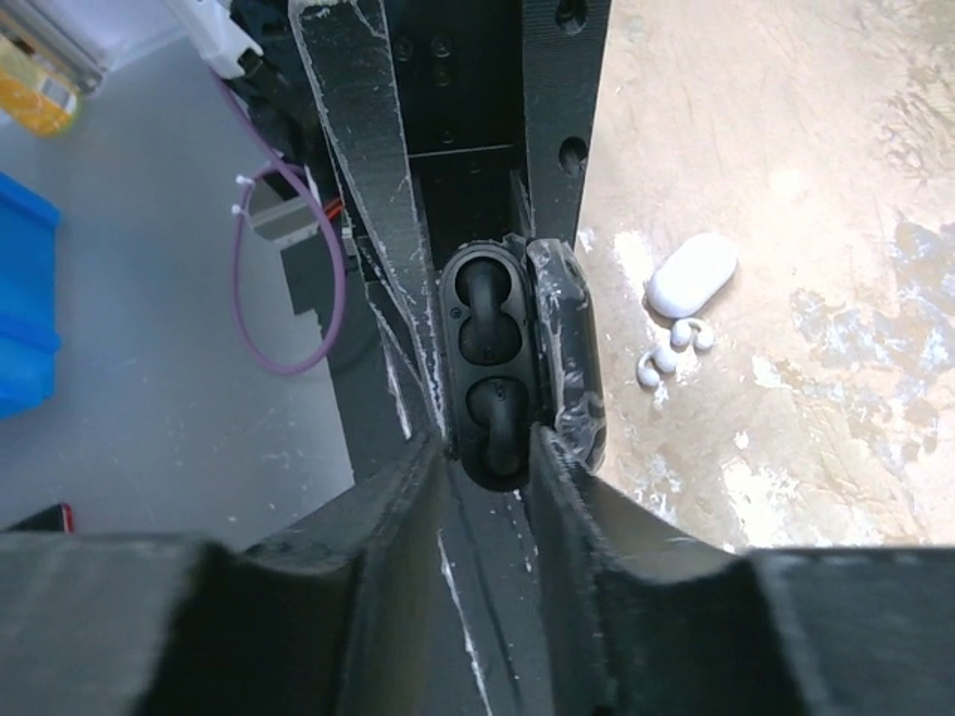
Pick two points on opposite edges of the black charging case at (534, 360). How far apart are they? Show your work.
True size ≈ 3.9 cm
Opposite edges: (448, 369), (595, 354)
Apparent size = sqrt((595 - 448)^2 + (369 - 354)^2) = 148 px
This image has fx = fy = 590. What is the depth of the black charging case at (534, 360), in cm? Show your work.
Depth = focal length * true size / apparent size = 590 * 3.9 / 148 = 15.5 cm
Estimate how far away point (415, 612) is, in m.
0.095
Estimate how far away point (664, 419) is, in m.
0.390
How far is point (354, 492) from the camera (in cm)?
9.7
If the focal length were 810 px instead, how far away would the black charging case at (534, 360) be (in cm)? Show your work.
Depth = focal length * true size / apparent size = 810 * 3.9 / 148 = 21.3 cm
